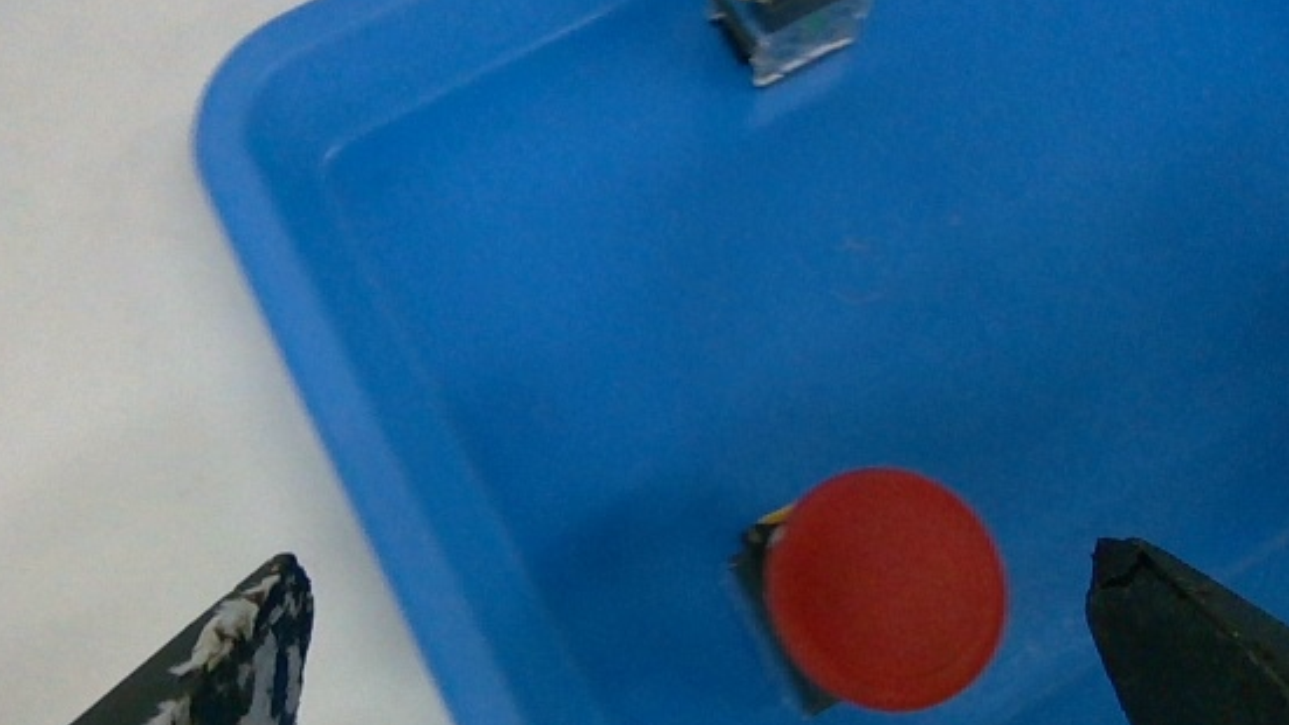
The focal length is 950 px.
**How broad is the red-capped push button @ x=885, y=590? In mm, please. Reply in plain English.**
From the image, the width of the red-capped push button @ x=885, y=590 is estimated at 38 mm.

**Distance from camera: which is greater, the shallow blue plastic box @ x=445, y=466 or the red-capped push button @ x=885, y=590? Reply in plain English.**
Of the two, the shallow blue plastic box @ x=445, y=466 and the red-capped push button @ x=885, y=590, the farther is the shallow blue plastic box.

**The shallow blue plastic box @ x=445, y=466 and the red-capped push button @ x=885, y=590: distance? In mm, please. Reply in plain English.**
The actual distance between the shallow blue plastic box @ x=445, y=466 and the red-capped push button @ x=885, y=590 is close to 117 mm.

